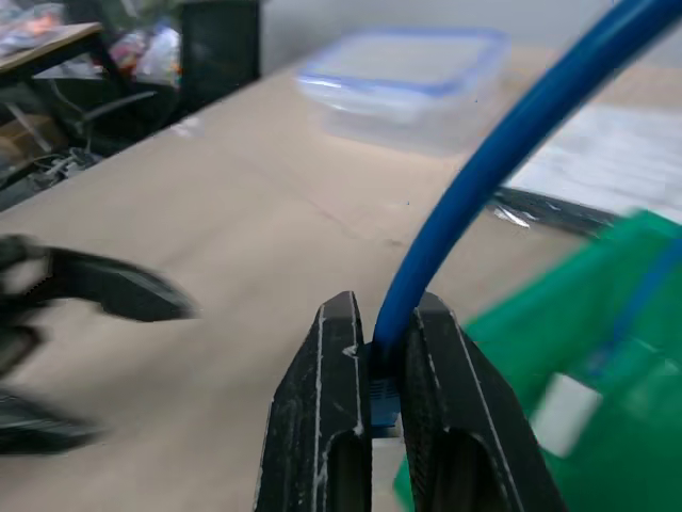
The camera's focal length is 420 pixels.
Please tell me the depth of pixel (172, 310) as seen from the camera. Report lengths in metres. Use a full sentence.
Along the camera's viewing axis, pixel (172, 310) is 0.178 m out.
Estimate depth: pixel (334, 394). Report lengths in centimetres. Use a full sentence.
The distance between the lens and pixel (334, 394) is 6.3 cm.
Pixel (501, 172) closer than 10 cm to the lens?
yes
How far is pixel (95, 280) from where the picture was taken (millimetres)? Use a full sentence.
From where the picture was taken, pixel (95, 280) is about 178 mm away.
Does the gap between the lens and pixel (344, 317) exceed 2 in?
yes
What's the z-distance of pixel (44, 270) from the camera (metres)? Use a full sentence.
From the lens, pixel (44, 270) is about 0.172 m away.
